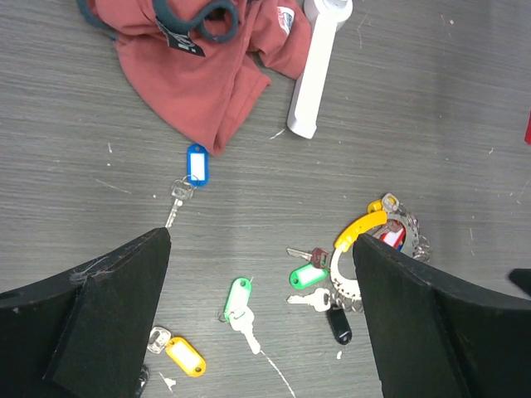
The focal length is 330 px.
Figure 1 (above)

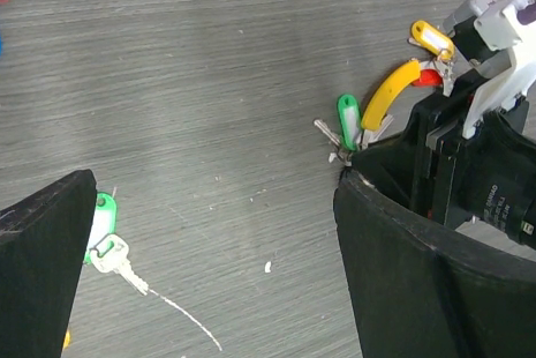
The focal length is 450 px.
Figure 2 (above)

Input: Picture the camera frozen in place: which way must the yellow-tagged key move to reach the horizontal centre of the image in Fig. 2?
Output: left
